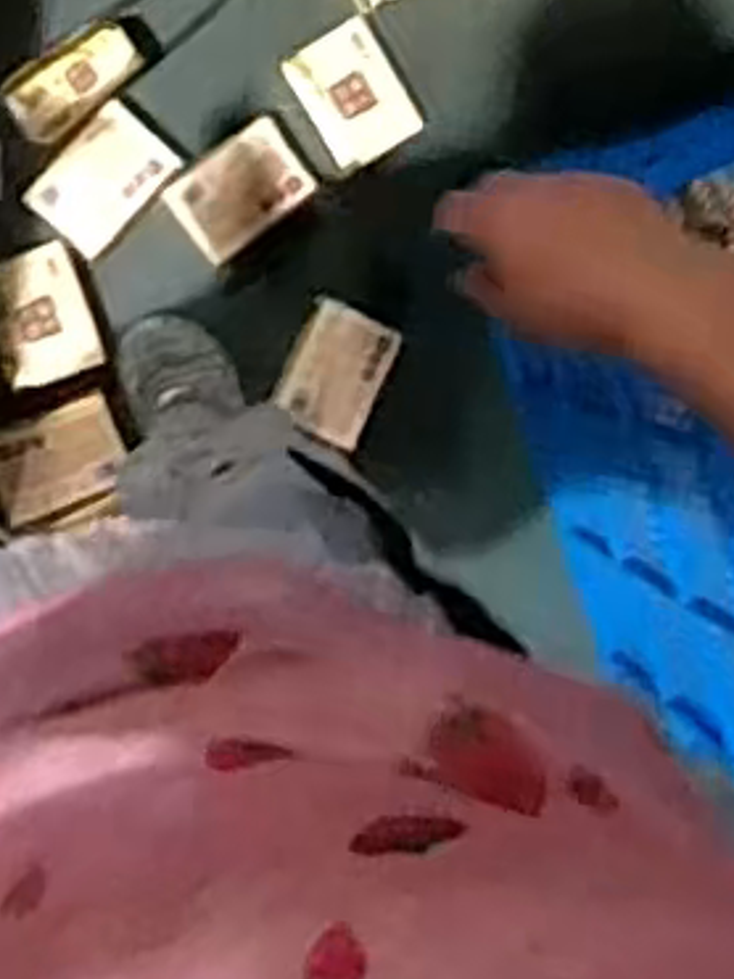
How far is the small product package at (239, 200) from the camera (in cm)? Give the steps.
Edge pixels: (186, 234), (296, 149)
Physical span ≈ 13.0 cm
Apparent span = sqrt((296 - 186)^2 + (234 - 149)^2) = 139 px
Focal length ≈ 1530 px
Distance = focal length * physical span / apparent span = 1530 * 13.0 / 139 = 143.1 cm
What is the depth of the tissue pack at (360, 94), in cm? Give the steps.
Edge pixels: (318, 36), (386, 155)
Physical span ≈ 12.8 cm
Apparent span = sqrt((386 - 318)^2 + (155 - 36)^2) = 137 px
Distance = focal length * physical span / apparent span = 1530 * 12.8 / 137 = 142.9 cm
